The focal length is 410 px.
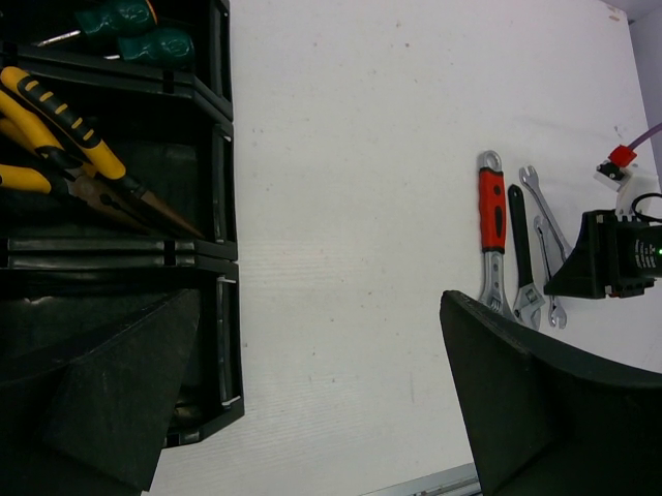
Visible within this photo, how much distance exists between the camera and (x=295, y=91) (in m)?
0.409

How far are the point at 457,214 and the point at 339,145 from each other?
0.165m

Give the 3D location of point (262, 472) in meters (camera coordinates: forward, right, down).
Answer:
(0.335, -0.060, 0.184)

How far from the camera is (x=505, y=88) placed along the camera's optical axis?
55.6cm

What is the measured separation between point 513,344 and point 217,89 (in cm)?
31.6

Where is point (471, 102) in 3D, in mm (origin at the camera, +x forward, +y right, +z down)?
(520, 178, -195)

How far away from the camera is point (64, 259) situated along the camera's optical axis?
0.232 meters

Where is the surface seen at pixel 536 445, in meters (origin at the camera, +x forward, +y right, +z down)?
(0.080, 0.040, 0.038)

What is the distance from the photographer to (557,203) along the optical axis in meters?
0.563

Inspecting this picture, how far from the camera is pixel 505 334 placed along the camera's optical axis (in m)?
0.098

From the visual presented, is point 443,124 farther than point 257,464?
Yes

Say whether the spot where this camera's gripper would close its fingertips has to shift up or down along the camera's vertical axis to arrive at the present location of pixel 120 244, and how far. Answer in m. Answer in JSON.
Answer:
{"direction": "up", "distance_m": 0.022}

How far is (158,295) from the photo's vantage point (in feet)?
1.052

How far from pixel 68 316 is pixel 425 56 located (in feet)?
1.547

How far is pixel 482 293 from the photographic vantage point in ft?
1.552

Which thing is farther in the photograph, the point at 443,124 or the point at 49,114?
the point at 443,124

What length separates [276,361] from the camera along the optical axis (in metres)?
0.356

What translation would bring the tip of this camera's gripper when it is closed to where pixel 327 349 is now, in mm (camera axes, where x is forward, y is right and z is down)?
(229, 0, 74)

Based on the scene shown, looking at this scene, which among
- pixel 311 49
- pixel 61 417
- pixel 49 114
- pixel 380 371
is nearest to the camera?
pixel 61 417

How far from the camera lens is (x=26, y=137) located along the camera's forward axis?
9.96 inches

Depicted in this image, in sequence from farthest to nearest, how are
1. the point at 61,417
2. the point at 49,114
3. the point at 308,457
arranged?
1. the point at 308,457
2. the point at 49,114
3. the point at 61,417

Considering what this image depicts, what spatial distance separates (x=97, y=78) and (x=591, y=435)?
1.015 ft

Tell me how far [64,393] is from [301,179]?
1.101 ft

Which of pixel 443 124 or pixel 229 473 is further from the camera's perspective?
pixel 443 124

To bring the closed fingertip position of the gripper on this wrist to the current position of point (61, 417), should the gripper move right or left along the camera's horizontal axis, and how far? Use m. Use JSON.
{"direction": "left", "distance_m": 0.046}

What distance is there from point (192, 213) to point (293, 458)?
0.750ft

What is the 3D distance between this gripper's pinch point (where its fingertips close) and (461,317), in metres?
0.052
